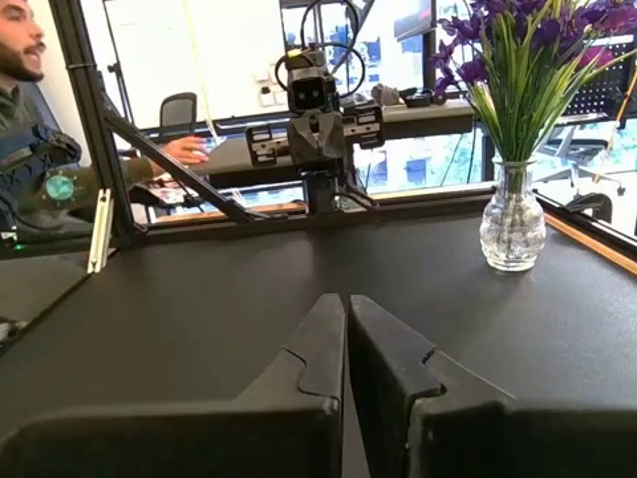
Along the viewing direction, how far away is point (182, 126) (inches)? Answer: ~117.5 in
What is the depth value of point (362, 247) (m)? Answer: ~0.653 m
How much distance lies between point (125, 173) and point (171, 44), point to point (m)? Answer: ~2.607 m
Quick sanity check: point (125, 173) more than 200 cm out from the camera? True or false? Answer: False
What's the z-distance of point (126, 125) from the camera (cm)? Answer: ~71.7 cm
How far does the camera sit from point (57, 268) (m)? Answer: ~0.699 m
